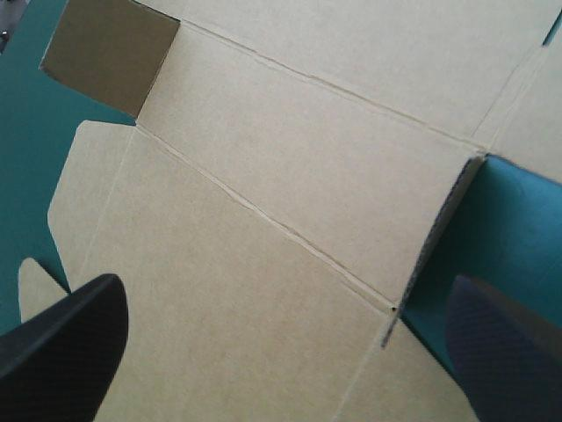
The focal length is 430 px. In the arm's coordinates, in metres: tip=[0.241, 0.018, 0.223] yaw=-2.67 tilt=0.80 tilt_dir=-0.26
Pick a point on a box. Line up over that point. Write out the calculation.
Box: pixel (290, 176)
Spot straight below the gripper: (437, 281)
Error right in the picture ≈ -0.096 m
Error up in the picture ≈ 0.065 m
Picture right, in the arm's axes = (cos(yaw), sin(yaw)) = (cos(-2.67), sin(-2.67)) = (-0.891, -0.454)
Picture up, in the arm's axes = (-sin(yaw), cos(yaw)) = (0.454, -0.891)
Move = error right × picture right + error up × picture up = -0.096 × (-0.891, -0.454) + 0.065 × (0.454, -0.891) = (0.115, -0.014) m
Target = tip + move = (0.241, 0.018) + (0.115, -0.014) = (0.356, 0.004) m
Distance to move = √(0.115² + (-0.014)²) = 0.116 m
Lined up before the move (within 0.02 m)? 0.116 ≥ 0.02, so no
